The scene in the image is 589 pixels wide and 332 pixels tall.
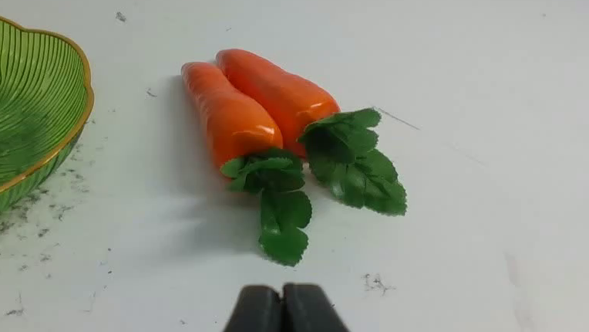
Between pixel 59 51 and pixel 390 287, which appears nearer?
pixel 390 287

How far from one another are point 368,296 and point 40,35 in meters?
0.27

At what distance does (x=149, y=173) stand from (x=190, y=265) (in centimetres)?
8.3

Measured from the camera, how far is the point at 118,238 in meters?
0.35

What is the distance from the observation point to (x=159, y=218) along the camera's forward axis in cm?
36.8

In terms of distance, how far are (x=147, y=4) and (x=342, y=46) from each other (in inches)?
7.36

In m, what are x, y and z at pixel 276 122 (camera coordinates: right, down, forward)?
(-0.010, -0.025, 0.400)

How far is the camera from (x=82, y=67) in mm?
408

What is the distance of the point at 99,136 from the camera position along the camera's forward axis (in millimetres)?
433

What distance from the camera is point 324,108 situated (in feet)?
1.30

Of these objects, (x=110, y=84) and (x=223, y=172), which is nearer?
(x=223, y=172)

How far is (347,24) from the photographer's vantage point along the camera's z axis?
580 millimetres

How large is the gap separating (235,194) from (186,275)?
67mm

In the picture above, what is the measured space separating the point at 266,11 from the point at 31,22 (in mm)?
198

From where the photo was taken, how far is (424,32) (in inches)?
22.32

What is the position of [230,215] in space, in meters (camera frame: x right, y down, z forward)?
(-0.034, 0.026, 0.372)

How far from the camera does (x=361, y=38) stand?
0.56 m

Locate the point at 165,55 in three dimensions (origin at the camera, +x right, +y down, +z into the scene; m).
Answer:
(-0.098, -0.084, 0.526)

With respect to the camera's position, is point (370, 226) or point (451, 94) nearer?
point (370, 226)

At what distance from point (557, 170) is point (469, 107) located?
0.08m

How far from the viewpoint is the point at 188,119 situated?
1.483ft
